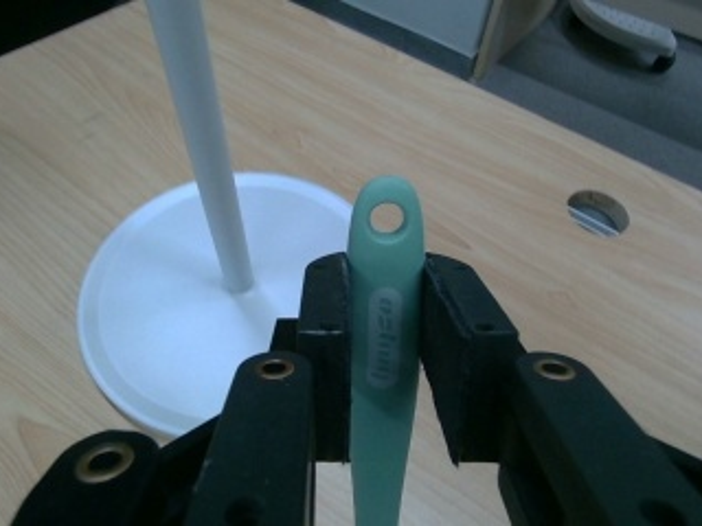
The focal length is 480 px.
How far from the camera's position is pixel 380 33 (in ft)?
5.21

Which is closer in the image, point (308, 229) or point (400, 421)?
point (400, 421)

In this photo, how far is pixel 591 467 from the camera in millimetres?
52

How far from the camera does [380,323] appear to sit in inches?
4.21

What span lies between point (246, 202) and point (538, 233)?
8.90 inches

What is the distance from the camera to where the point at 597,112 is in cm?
145.3

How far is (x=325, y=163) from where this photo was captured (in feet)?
1.33

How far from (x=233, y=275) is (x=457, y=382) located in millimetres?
239

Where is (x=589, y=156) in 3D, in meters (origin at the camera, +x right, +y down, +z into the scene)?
(0.213, -0.096, 0.429)

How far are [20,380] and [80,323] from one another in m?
0.05

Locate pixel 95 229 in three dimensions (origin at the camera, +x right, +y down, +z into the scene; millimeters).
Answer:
(-190, -25, 351)

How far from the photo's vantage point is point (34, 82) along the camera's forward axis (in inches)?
17.73

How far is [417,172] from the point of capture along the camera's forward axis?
406 millimetres

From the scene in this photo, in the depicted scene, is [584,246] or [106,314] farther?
[584,246]

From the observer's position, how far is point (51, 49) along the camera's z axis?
48.2cm

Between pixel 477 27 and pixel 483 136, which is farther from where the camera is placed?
pixel 477 27

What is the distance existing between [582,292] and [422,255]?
0.28 m

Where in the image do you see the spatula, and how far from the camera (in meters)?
(385, 329), 0.108 meters
